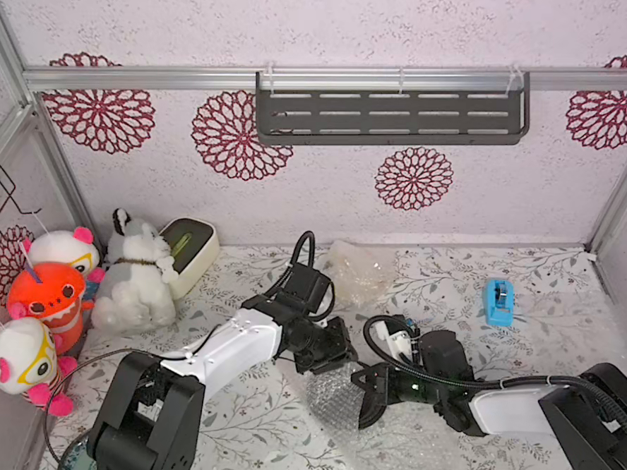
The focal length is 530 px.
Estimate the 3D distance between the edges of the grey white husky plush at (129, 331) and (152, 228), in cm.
20.8
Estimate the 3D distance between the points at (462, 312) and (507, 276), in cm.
15.5
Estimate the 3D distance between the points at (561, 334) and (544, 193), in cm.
32.4
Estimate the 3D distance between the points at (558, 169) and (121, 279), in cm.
93.4
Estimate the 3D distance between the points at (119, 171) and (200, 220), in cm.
19.6
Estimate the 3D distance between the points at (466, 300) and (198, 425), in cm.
76.0
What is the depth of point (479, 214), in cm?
122.5
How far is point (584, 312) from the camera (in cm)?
112.5
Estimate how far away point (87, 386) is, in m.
1.01
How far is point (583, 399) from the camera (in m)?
0.54
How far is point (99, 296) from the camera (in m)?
1.03
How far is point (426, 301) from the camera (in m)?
1.15
